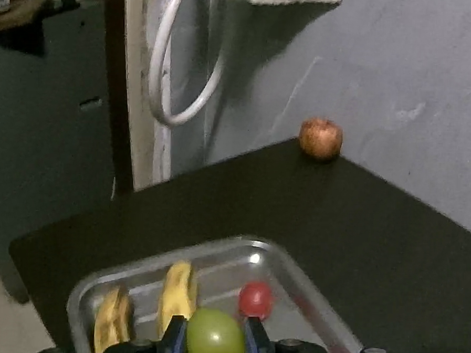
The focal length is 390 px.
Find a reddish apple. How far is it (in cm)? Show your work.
Location: (320, 137)
Edges: (299, 135), (342, 145)
Span in pixels = √((342 - 299)² + (145 - 135)²) = 44 px
Actual span ≈ 6.4 cm
Depth = focal length × actual span / span in pixels = 390 × 6.4 / 44 = 56.7 cm
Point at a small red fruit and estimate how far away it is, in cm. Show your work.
Location: (254, 298)
Edges: (237, 297), (273, 302)
Span in pixels = √((273 - 237)² + (302 - 297)²) = 36 px
Actual span ≈ 2.9 cm
Depth = focal length × actual span / span in pixels = 390 × 2.9 / 36 = 31.4 cm
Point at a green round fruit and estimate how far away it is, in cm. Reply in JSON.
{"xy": [215, 340], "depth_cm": 14.9}
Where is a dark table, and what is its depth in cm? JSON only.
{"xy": [395, 236], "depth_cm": 42.8}
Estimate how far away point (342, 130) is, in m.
0.56
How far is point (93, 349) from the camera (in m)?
0.28
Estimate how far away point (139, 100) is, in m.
0.72
